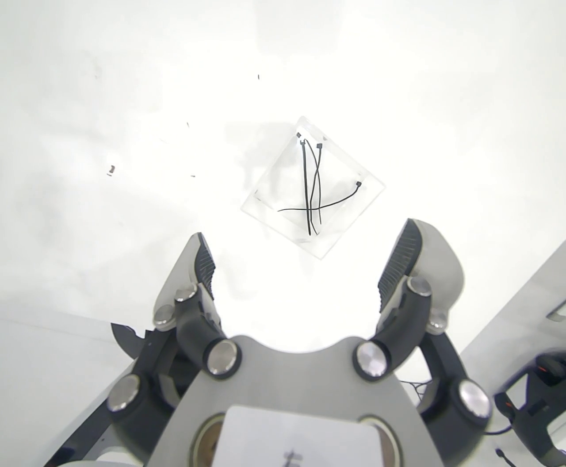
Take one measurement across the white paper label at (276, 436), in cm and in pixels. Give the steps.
Real span ≈ 3.5 cm
Endpoints: (220, 436), (379, 436)
Apparent span = 379 - 220 = 159 px
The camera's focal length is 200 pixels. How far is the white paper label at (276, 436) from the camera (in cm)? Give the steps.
Distance = focal length × real span / apparent span = 200 × 3.5 / 159 = 4.4 cm
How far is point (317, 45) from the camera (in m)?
0.166
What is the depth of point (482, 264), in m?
0.258
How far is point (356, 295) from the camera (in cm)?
26.9
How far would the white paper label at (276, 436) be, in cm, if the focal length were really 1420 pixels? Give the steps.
Distance = focal length × real span / apparent span = 1420 × 3.5 / 159 = 31.3 cm
